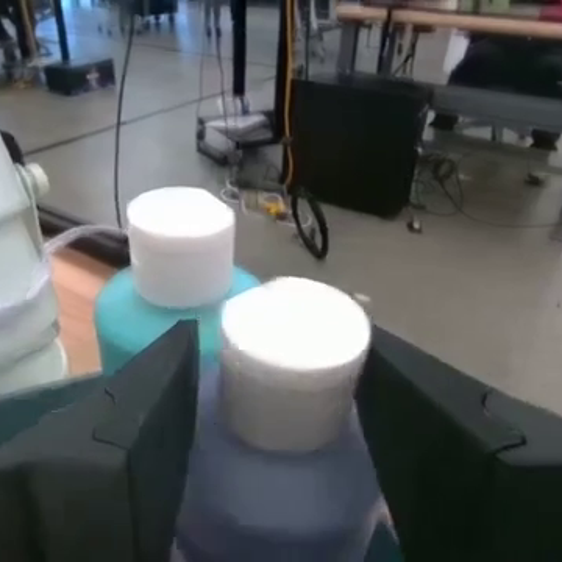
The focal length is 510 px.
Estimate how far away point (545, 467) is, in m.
0.05
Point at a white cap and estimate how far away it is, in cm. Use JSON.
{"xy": [295, 325], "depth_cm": 9.2}
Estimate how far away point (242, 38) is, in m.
3.01
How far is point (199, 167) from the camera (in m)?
2.92
